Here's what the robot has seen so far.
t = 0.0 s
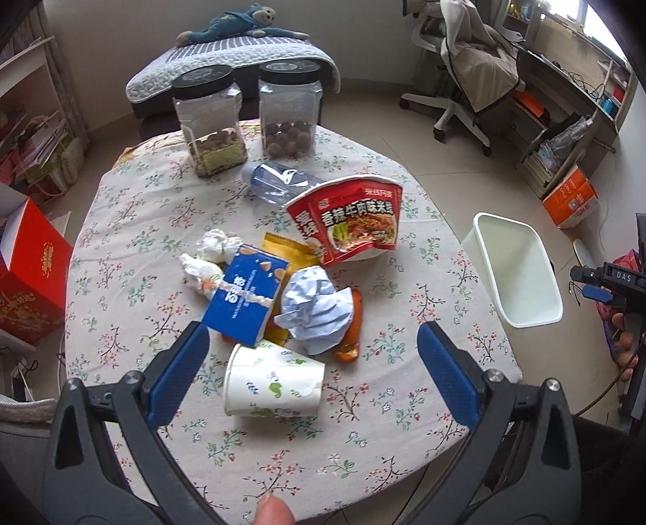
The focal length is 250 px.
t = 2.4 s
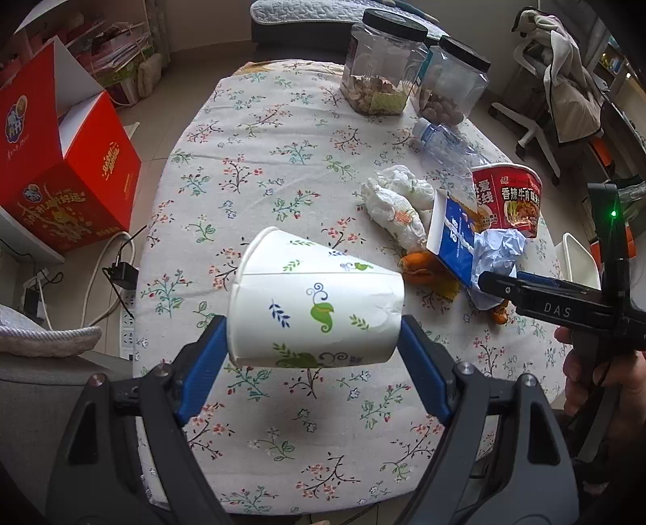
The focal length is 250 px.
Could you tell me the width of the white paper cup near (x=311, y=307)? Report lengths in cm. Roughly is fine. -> 8 centimetres
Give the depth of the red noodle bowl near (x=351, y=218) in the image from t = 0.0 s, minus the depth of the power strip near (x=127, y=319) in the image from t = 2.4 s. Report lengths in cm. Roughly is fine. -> -14 centimetres
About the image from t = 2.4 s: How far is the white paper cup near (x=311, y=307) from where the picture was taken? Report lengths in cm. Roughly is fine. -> 11 centimetres
